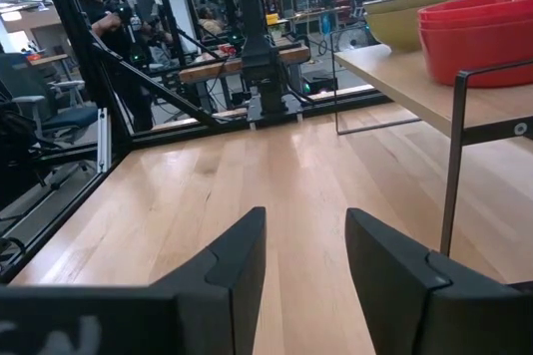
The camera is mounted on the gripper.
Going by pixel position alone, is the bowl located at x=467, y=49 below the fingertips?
No.
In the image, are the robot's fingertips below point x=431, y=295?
No.
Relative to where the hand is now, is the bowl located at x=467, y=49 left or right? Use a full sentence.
Relative to the gripper, the bowl located at x=467, y=49 is on the right.
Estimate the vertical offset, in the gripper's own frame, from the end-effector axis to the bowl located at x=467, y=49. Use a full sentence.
In the gripper frame, the vertical correction needed to align with the bowl located at x=467, y=49 is 2.4 in up.
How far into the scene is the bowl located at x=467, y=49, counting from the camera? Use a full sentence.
The depth of the bowl located at x=467, y=49 is 9.2 in.
